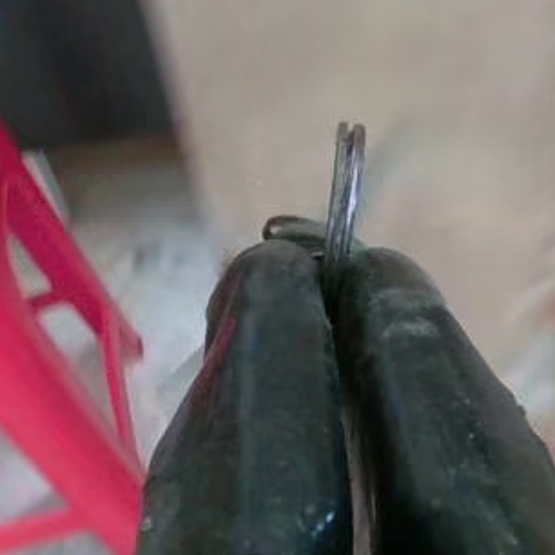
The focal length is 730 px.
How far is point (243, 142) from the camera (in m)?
0.21
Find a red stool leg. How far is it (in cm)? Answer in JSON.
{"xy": [11, 365], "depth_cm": 53.2}
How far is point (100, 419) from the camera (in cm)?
65.8
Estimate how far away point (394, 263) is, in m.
0.08
